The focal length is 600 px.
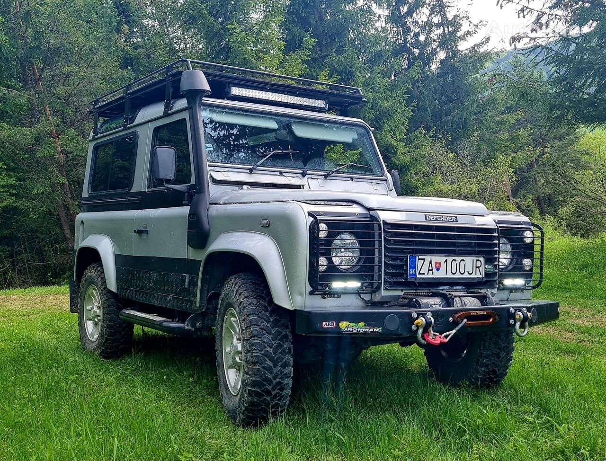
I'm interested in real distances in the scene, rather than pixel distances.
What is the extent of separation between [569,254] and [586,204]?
208cm

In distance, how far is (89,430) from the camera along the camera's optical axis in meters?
3.63

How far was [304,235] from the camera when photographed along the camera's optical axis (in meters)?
3.58

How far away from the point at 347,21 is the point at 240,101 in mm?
18461

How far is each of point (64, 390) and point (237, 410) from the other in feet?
5.29

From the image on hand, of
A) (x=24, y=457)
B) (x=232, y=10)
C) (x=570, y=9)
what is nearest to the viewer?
(x=24, y=457)

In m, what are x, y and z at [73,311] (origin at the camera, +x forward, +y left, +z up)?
(6.90, 2.64, -0.94)

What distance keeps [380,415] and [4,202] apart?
18.2 metres

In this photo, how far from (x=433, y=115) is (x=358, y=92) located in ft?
90.8

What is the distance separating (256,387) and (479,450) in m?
1.38

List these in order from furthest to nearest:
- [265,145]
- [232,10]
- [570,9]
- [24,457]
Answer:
[232,10] > [570,9] > [265,145] > [24,457]

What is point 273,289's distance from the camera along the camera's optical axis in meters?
3.69

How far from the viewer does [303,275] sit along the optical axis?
11.7 feet

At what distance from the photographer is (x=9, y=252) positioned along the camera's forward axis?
22.5m

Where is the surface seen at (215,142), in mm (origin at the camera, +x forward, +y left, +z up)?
(4945, 725, 729)

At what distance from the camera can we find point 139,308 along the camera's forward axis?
5.90 meters

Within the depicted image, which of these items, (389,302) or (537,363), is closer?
(389,302)

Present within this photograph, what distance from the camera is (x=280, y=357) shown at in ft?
12.4

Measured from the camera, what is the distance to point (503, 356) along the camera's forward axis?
15.5 ft

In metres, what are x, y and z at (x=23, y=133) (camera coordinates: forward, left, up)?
(19.19, 8.96, 3.10)

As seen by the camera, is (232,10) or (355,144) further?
(232,10)

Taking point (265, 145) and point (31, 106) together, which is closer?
point (265, 145)

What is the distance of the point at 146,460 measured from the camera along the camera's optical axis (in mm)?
3365
